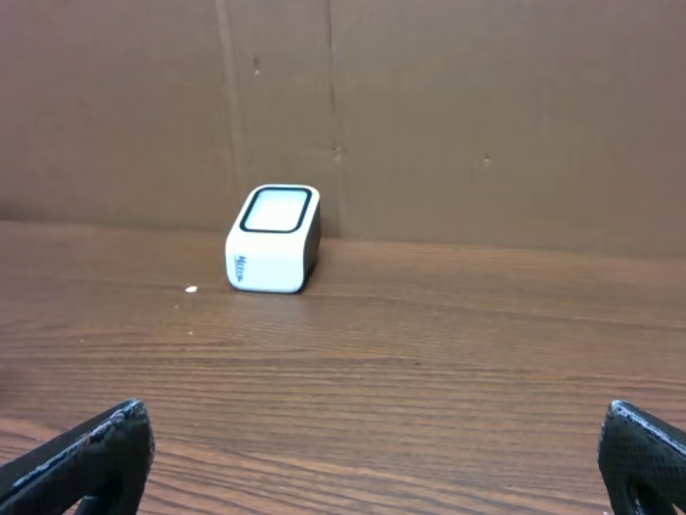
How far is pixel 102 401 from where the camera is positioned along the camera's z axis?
15.02 inches

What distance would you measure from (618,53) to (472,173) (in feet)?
0.677

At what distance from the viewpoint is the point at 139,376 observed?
0.407m

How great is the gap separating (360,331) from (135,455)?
36.5 cm

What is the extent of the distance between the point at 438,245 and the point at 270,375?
321 mm

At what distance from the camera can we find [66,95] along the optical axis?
26.93 inches

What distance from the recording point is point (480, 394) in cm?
36.3

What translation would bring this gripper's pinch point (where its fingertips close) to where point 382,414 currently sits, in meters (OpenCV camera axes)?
(0.024, 0.084, 0.256)

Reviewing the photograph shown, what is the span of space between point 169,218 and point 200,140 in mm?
140

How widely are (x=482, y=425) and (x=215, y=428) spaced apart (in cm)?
19.7

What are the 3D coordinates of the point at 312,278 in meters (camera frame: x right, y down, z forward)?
(-0.036, 0.025, 0.557)

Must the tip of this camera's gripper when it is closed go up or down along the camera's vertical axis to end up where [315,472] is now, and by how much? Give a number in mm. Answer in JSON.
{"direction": "down", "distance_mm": 107}

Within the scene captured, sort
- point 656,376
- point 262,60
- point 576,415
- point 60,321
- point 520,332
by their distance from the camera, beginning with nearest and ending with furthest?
point 576,415 → point 656,376 → point 520,332 → point 60,321 → point 262,60

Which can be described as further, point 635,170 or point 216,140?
point 216,140

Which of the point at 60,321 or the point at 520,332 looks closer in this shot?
the point at 520,332

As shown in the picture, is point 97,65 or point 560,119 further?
point 97,65

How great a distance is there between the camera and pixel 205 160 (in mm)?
672

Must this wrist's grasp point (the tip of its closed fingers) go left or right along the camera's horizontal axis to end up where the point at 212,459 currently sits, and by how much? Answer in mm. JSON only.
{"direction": "left", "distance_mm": 95}

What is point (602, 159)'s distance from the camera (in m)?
0.540

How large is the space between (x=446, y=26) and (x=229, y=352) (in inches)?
16.83

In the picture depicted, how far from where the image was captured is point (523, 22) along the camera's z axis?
1.649 feet

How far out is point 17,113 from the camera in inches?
28.24

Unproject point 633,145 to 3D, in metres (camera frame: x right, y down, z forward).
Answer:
(0.345, -0.133, 0.525)

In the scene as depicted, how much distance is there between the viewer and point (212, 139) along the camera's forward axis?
656 millimetres

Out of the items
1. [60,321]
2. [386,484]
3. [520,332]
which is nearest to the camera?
[386,484]

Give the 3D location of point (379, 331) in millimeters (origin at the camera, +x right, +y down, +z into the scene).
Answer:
(36, 71, 449)

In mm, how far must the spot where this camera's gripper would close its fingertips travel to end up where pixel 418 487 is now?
229
